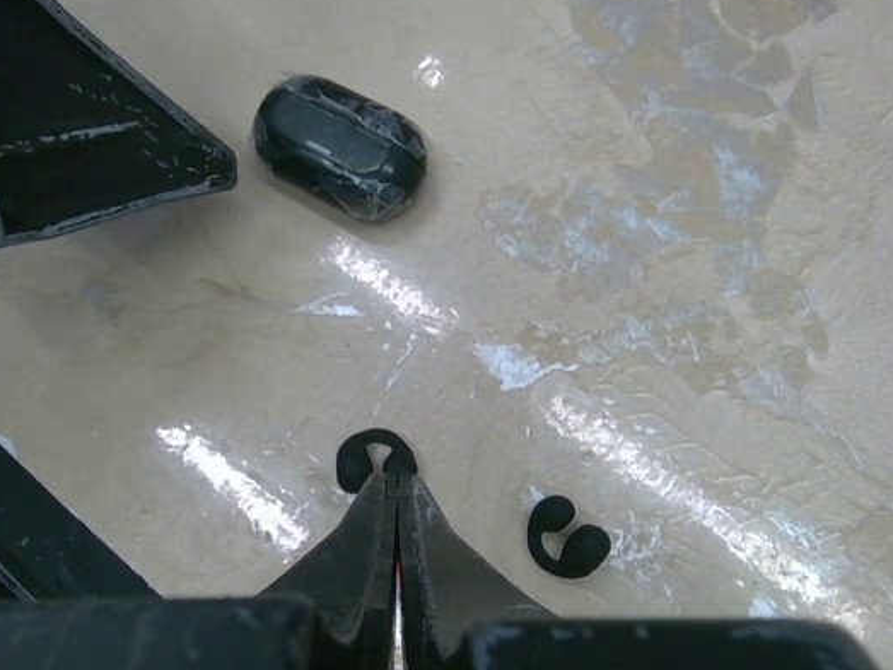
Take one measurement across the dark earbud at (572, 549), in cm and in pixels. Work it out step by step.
True size ≈ 2.6 cm
Edge pixels: (531, 513), (595, 569)
Size in the image = √((595 − 531)² + (569 − 513)²) = 85 px
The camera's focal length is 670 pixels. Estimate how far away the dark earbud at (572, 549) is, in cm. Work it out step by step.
Distance = focal length × true size ÷ size in the image = 670 × 2.6 ÷ 85 = 20.5 cm
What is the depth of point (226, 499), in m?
0.240
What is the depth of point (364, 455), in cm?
22.8
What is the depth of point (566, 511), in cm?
21.5
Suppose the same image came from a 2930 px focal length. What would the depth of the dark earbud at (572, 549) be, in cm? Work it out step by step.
Distance = focal length × true size ÷ size in the image = 2930 × 2.6 ÷ 85 = 89.6 cm
